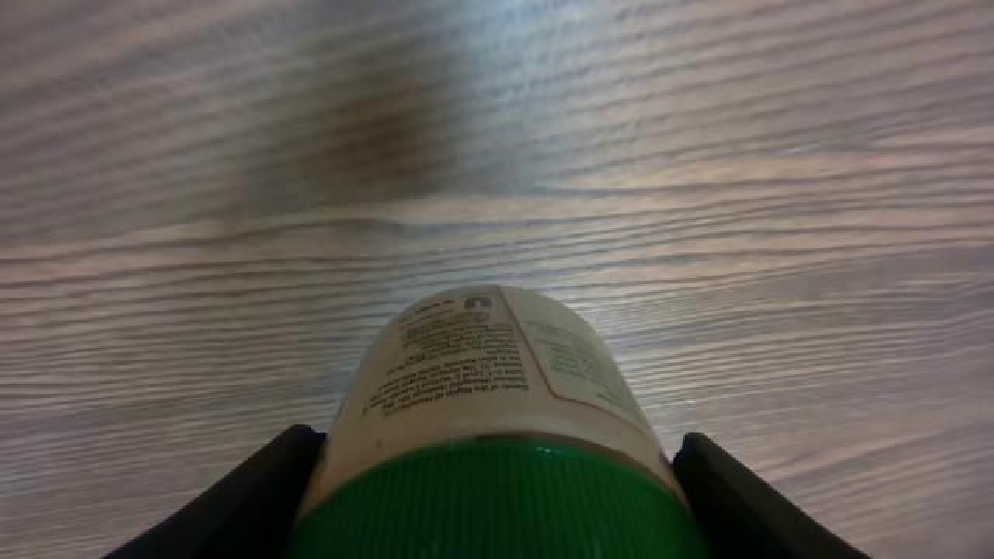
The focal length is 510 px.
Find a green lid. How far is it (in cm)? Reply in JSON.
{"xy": [491, 497], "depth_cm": 6.2}
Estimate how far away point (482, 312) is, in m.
0.100
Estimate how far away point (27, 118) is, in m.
0.171
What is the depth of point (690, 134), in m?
0.198
